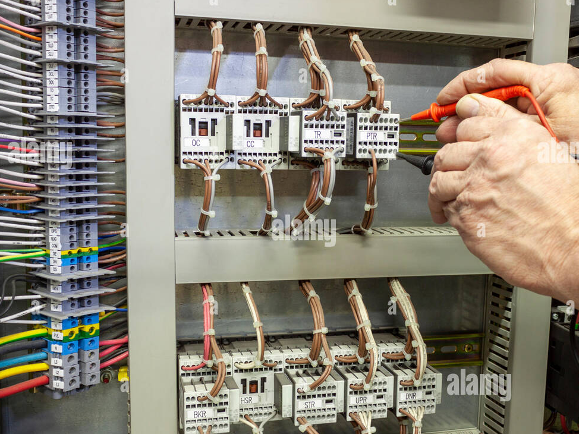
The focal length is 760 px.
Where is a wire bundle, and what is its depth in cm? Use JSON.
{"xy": [316, 337], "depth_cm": 65.3}
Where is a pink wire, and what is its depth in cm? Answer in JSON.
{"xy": [2, 18], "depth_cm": 62.1}
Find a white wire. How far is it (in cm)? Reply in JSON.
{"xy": [2, 5], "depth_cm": 60.0}
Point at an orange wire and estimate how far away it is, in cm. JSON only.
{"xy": [2, 26], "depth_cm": 61.1}
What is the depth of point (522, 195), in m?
0.475
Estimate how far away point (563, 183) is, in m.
0.468
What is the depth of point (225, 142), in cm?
62.8
